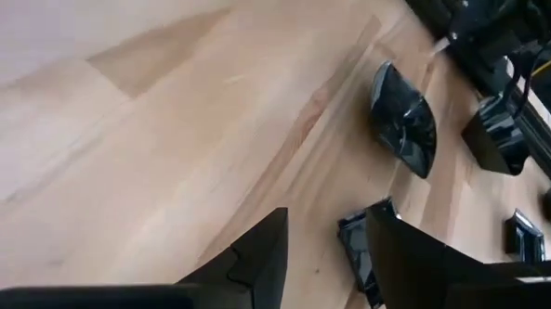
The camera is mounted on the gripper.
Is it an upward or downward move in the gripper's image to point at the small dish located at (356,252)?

In the wrist camera image, pointing straight at the small dish located at (356,252) requires the gripper to move down.

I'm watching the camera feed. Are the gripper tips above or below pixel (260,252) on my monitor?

In the image, the gripper tips are above pixel (260,252).

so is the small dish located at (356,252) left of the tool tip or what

no

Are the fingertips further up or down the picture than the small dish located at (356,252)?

The fingertips are further up in the picture.

